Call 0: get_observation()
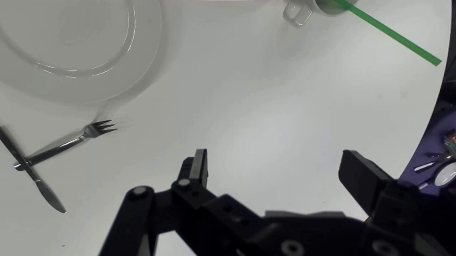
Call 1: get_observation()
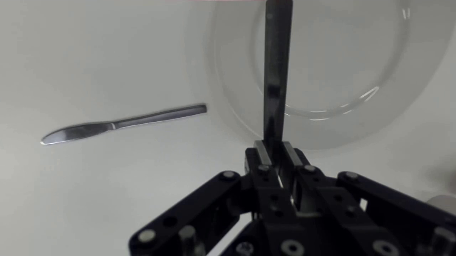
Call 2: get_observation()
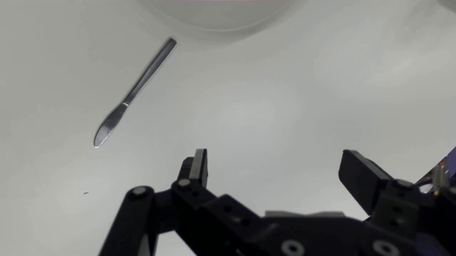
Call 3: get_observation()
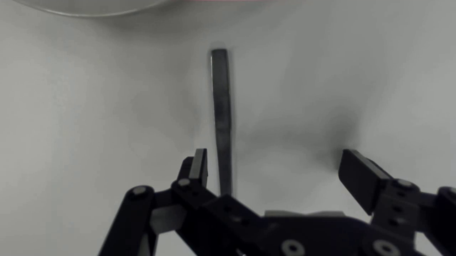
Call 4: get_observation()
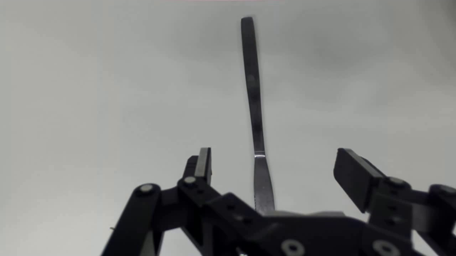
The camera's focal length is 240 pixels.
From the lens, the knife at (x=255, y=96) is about 8 inches away.
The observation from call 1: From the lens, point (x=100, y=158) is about 12 inches away.
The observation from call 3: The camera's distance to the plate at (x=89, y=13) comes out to 5 inches.
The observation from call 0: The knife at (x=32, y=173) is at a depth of 17 inches.
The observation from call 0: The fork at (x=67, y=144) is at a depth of 17 inches.
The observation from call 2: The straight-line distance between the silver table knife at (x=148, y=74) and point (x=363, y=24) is 13 inches.
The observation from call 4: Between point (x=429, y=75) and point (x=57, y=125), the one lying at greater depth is point (x=57, y=125).
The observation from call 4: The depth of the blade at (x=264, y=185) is 8 inches.
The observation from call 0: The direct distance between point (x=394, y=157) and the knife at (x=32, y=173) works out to 35 inches.
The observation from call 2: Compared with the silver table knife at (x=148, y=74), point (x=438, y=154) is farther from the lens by 14 inches.
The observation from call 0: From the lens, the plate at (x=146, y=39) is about 15 inches away.
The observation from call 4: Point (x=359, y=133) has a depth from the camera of 8 inches.
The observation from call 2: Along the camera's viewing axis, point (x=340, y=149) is 22 inches out.
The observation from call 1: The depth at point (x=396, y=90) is 11 inches.
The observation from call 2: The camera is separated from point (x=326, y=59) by 16 inches.
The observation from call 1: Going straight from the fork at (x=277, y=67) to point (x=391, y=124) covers 10 inches.
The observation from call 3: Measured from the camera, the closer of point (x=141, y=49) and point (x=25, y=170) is point (x=141, y=49).
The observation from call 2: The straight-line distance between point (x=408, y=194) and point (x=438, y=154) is 31 inches.
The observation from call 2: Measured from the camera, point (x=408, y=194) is 4 inches away.
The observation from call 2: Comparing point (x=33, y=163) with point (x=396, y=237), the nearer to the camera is point (x=396, y=237).
